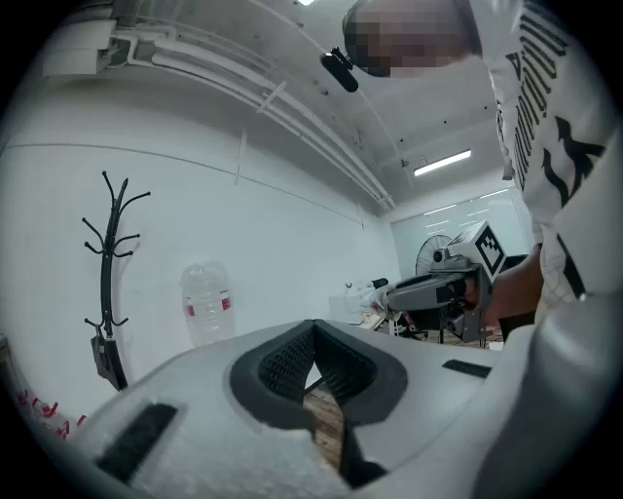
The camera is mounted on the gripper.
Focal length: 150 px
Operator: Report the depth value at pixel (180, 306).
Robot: Approx. 0.69 meters.
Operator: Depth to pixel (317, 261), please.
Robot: Approx. 1.66 meters.
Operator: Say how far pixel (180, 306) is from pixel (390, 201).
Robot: Approx. 3.80 meters.
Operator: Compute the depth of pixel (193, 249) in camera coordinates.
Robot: Approx. 0.83 meters.
